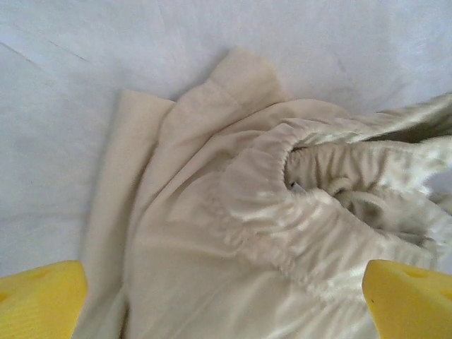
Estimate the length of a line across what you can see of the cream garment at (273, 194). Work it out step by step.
Real span ~ 17.7 cm
Edges: (96, 194), (429, 194)
Apparent span = 429 - 96 = 333 px
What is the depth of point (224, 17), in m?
0.134
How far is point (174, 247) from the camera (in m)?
0.134
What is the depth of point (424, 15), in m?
0.185
